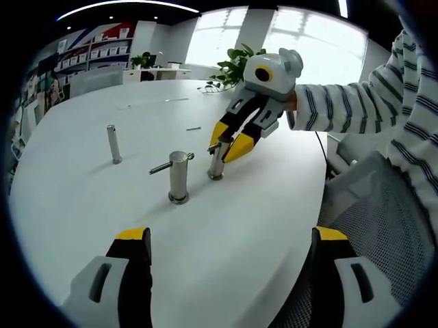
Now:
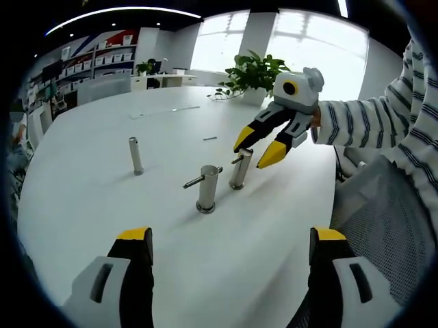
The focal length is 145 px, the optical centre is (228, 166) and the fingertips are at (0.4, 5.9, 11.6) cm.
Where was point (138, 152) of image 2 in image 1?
[116, 139]
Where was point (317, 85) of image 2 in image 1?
[295, 69]
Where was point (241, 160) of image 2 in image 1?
[219, 148]
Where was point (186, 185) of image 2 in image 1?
[152, 171]
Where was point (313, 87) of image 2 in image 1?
[290, 71]
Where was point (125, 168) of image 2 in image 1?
[106, 157]
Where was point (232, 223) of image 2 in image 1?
[206, 215]
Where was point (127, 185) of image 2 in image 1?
[106, 174]
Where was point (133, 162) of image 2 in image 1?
[112, 151]
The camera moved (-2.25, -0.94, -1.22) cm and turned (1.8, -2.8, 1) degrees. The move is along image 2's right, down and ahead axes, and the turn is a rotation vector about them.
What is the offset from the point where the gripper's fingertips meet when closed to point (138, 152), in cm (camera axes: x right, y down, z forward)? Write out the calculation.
Same point in image 1: (116, 139)
Lens distortion: too large to triangulate
Estimated depth ≈ 19.0 cm
Right of the camera ≈ -13.8 cm
Down from the camera ≈ -2.3 cm
Offset = (right, down, depth) − fingertips = (-13.8, -2.3, 19.0) − (0.4, 5.9, 11.6) = (-14.2, -8.2, 7.4) cm
Would the fingertips close on that exact spot? no
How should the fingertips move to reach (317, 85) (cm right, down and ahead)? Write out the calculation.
Same point in image 1: (295, 69)
Lens distortion: too large to triangulate
Estimated depth ≈ 17.9 cm
Right of the camera ≈ 14.8 cm
Down from the camera ≈ -13.5 cm
Offset = (right, down, depth) − fingertips = (14.8, -13.5, 17.9) − (0.4, 5.9, 11.6) = (14.4, -19.4, 6.3) cm
Would the fingertips close on that exact spot? no
